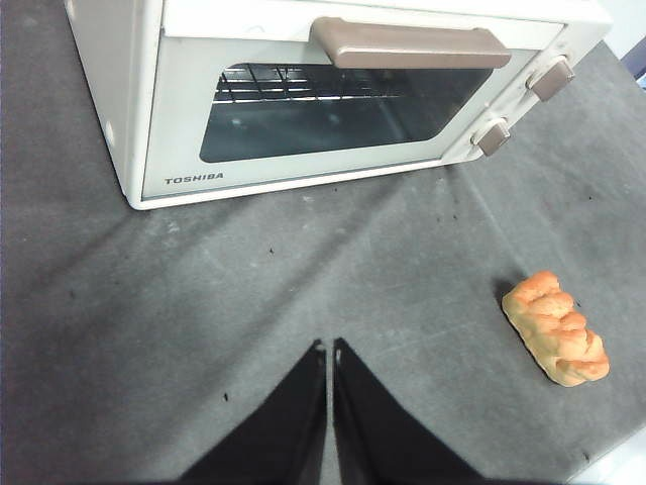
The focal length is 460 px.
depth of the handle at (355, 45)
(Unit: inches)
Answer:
Maybe 8.9 in.
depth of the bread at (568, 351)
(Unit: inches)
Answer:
Maybe 15.6 in.
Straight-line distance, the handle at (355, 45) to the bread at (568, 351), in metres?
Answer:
My estimate is 0.319 m.
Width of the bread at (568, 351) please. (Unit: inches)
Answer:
Approximately 2.2 in.
